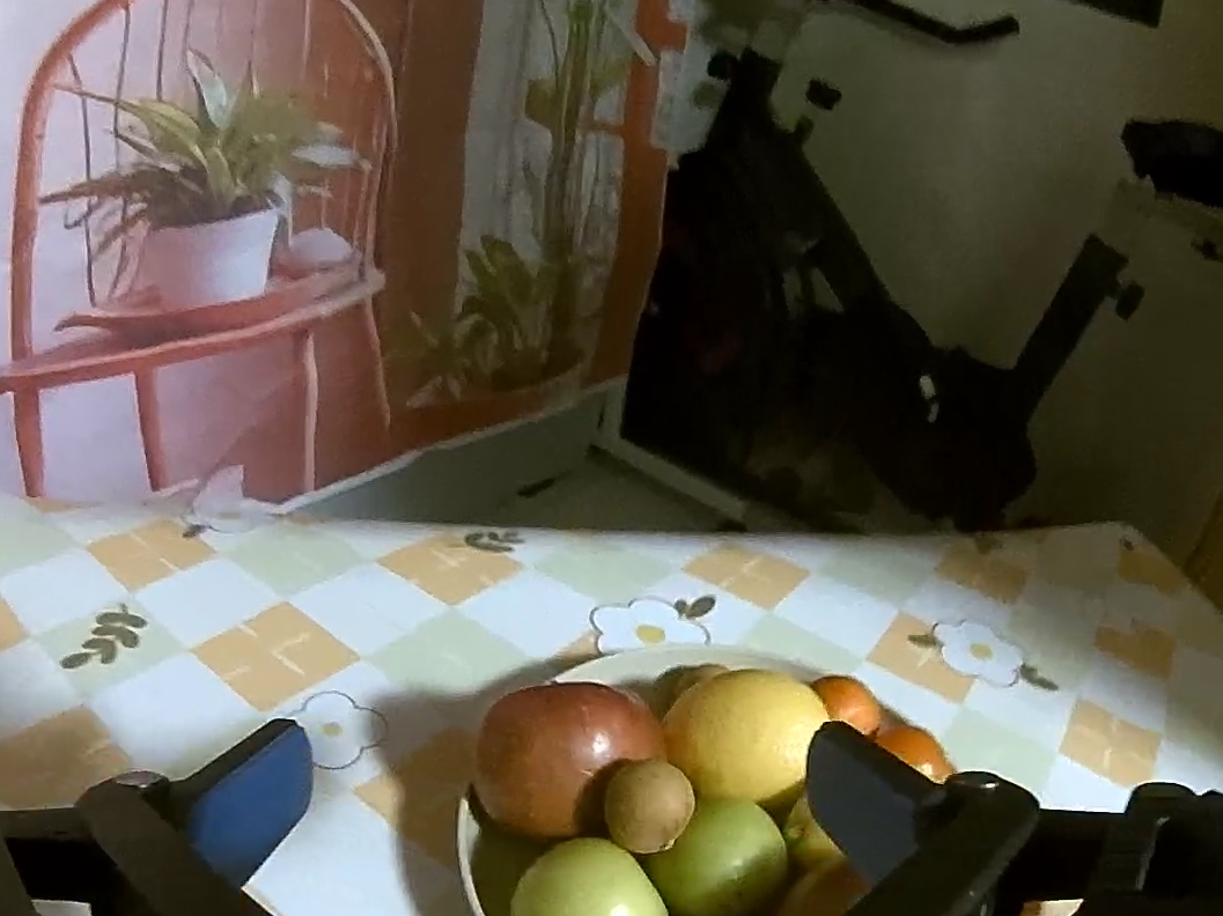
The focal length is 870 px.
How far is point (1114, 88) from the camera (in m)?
1.01
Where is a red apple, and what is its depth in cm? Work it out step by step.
Location: (566, 756)
Endpoints: (476, 761), (638, 761)
Apparent size = 638 − 476 = 162 px
Physical size ≈ 5.2 cm
Depth = focal length × physical size / apparent size = 870 × 5.2 / 162 = 27.9 cm
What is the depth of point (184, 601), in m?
0.39
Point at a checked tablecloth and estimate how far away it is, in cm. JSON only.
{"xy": [133, 637], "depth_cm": 36.4}
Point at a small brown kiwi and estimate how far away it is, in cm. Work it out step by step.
Location: (650, 804)
Endpoints: (619, 846), (673, 765)
Apparent size = √((673 − 619)² + (846 − 765)²) = 97 px
Physical size ≈ 3.0 cm
Depth = focal length × physical size / apparent size = 870 × 3.0 / 97 = 26.9 cm
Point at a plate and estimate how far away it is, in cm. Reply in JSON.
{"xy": [481, 876], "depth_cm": 26.4}
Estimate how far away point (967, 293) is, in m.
1.31
